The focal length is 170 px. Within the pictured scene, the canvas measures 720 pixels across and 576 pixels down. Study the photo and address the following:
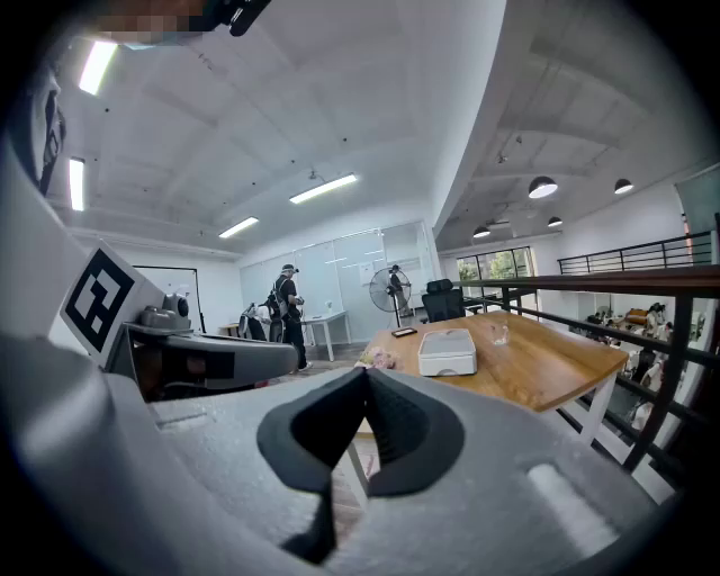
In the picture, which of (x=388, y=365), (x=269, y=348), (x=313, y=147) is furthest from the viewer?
(x=313, y=147)

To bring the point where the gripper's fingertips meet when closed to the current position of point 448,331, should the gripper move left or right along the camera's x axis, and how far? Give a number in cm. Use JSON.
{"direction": "right", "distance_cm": 40.2}

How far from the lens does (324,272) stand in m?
3.697

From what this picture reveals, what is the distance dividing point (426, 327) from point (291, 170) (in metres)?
3.621

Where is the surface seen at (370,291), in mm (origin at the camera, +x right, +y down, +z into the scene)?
(160, 134, 3428)

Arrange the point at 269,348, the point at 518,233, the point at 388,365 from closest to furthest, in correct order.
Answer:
the point at 269,348
the point at 388,365
the point at 518,233

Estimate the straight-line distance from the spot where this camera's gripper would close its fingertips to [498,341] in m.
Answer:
0.800

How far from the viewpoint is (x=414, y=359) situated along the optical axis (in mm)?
707

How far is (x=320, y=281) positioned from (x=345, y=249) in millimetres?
921

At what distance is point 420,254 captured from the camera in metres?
3.542

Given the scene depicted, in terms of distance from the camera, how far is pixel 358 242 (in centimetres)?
358.1

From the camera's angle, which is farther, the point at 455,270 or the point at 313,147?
the point at 455,270

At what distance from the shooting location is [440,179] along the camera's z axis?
6.911 feet

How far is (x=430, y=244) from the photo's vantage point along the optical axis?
3171 mm

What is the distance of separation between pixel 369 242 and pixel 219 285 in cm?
426.9

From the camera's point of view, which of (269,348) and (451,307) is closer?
(269,348)

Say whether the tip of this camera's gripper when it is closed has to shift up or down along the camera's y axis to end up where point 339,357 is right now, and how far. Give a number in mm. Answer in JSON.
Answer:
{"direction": "down", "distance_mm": 1251}

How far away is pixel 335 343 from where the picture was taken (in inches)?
140.75

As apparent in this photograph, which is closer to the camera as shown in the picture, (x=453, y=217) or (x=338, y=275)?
(x=338, y=275)

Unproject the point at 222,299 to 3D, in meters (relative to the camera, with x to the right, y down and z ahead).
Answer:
(-3.912, 0.403, 3.935)

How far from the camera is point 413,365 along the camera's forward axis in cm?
65.9

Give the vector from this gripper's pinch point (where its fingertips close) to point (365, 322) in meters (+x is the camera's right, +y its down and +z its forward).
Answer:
(0.054, 0.716, 3.369)

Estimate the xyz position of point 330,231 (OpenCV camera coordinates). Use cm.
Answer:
(-73.5, -122.3, 369.3)

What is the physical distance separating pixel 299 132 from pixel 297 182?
4.040 feet

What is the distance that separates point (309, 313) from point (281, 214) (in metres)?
2.594

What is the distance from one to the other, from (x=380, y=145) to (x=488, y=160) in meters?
2.270

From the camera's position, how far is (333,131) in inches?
85.08
